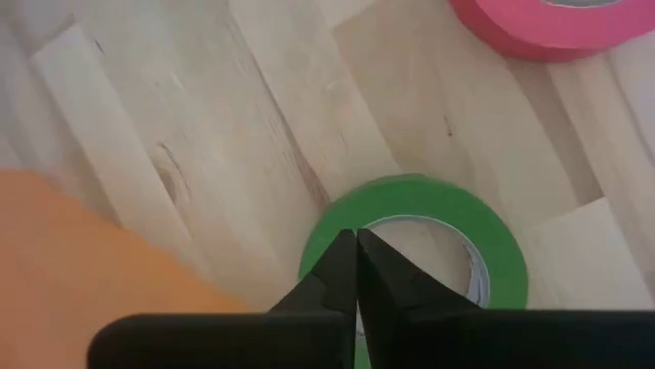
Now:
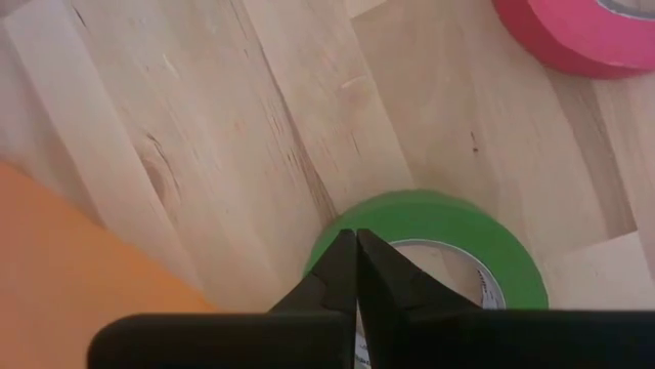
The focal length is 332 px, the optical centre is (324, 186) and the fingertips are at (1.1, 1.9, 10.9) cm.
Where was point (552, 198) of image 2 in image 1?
[523, 173]
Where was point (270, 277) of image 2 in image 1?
[275, 267]
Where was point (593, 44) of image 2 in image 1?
[535, 32]
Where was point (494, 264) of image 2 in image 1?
[478, 239]
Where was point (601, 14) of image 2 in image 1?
[538, 6]
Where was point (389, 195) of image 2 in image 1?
[377, 181]
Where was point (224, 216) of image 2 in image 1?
[230, 212]
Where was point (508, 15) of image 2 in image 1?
[464, 16]
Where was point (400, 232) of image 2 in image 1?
[390, 210]
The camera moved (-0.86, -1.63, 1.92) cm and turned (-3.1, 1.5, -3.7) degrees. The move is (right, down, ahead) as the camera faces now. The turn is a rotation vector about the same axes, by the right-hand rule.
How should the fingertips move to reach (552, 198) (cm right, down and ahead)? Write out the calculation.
Match in image 1: (523, 173)
Lens distortion: small
Without the rotation = (523, 173) rotated by (3.1, -1.5, 3.7) degrees = (513, 168)
Parallax in x = 513 - 552 = -39 px
Pixels from centre = 513 - 324 = 189 px
Depth = (focal length * move right - pixels from centre * move ahead) / parallax = (332 * (-0.86) - 189 * 1.92) / (-39) = (-285.52 - 362.88) / (-39) = -648.4 / (-39) = 16.6 cm
Right of the camera = (x - centre x) * depth / focal length = (552 - 324) * 16.6 / 332 = 11.4 cm
Down from the camera = (y - centre y) * depth / focal length = (198 - 186) * 16.6 / 332 = 0.6 cm
Offset = (right, down, depth) - fingertips = (11.4, 0.6, 16.6) - (1.1, 1.9, 10.9) = (10.3, -1.3, 5.7) cm
Between the fingers? no
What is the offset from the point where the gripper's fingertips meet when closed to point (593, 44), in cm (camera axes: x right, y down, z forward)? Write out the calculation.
Match in image 1: (535, 32)
Lens distortion: small
Without the rotation = (535, 32) rotated by (3.1, -1.5, 3.7) degrees = (538, 26)
Parallax in x = 538 - 593 = -55 px
Pixels from centre = 538 - 324 = 214 px
Depth = (focal length * move right - pixels from centre * move ahead) / parallax = (332 * (-0.86) - 214 * 1.92) / (-55) = (-285.52 - 410.88) / (-55) = -696.4 / (-55) = 12.7 cm
Right of the camera = (x - centre x) * depth / focal length = (593 - 324) * 12.7 / 332 = 10.3 cm
Down from the camera = (y - centre y) * depth / focal length = (44 - 186) * 12.7 / 332 = -5.4 cm
Offset = (right, down, depth) - fingertips = (10.3, -5.4, 12.7) - (1.1, 1.9, 10.9) = (9.2, -7.3, 1.8) cm
Between the fingers? no
